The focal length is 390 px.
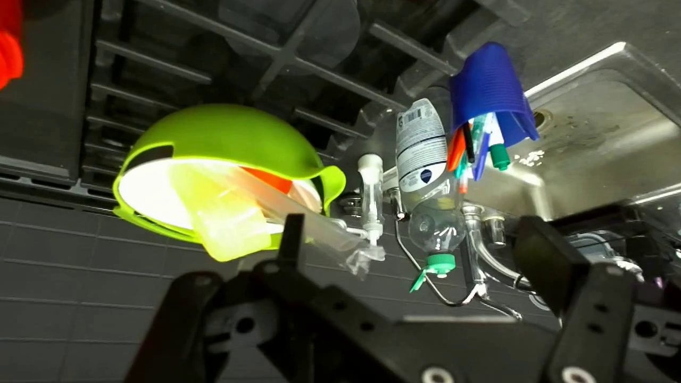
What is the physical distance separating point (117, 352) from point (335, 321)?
1.912ft

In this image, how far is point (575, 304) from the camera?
9.5cm

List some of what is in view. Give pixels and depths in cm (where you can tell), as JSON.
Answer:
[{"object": "blue cup", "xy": [486, 88], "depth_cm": 37.8}, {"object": "faucet", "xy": [474, 245], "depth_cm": 80.5}, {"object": "clear bottle", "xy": [437, 226]}, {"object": "metal sink", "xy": [601, 122], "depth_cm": 78.2}, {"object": "translucent plastic bag", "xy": [325, 234], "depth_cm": 20.7}, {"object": "slim clear dispenser", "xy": [371, 191]}]

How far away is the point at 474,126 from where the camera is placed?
1.298 feet

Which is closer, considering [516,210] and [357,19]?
[357,19]

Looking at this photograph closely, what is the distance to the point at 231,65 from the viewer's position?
0.315 m

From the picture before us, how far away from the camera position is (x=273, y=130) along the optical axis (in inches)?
12.11

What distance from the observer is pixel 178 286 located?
104mm

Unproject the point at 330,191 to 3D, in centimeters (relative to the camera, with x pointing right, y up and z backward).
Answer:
(-0.8, 0.0, -31.4)

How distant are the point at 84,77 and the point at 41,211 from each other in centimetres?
32.4

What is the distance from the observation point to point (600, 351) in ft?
0.252

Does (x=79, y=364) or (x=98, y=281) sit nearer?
(x=79, y=364)

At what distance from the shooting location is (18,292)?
1.645ft

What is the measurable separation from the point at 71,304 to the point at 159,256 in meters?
0.126

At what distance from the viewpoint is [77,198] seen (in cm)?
53.6

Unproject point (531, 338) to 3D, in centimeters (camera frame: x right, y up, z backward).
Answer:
(4.4, -3.4, -9.1)

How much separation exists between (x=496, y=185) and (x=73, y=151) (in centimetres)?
81.9

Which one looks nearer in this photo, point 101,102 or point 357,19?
point 357,19
